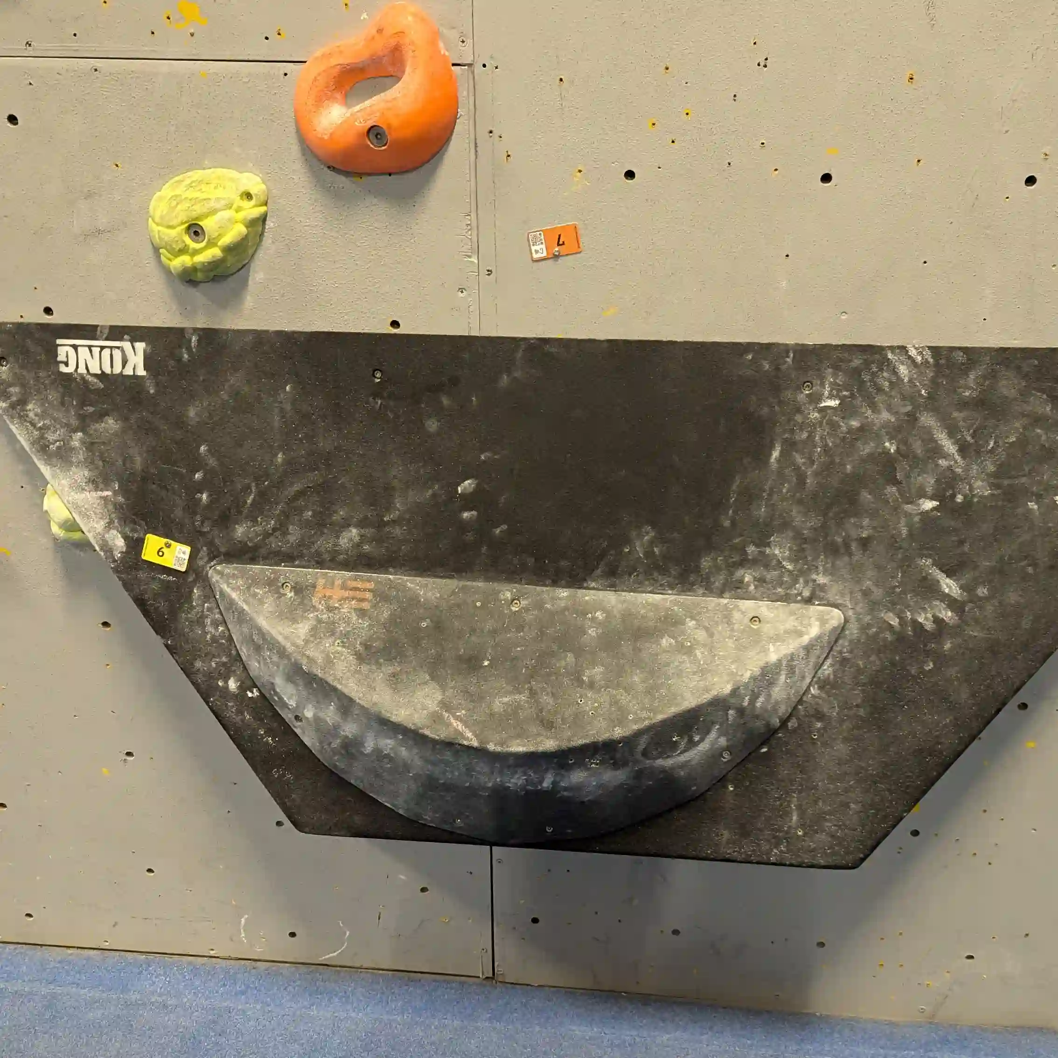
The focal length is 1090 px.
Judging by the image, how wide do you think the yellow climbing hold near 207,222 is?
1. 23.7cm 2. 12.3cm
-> 2
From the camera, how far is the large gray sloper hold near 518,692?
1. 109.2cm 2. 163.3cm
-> 1
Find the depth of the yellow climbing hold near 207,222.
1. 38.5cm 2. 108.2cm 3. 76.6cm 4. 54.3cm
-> 2
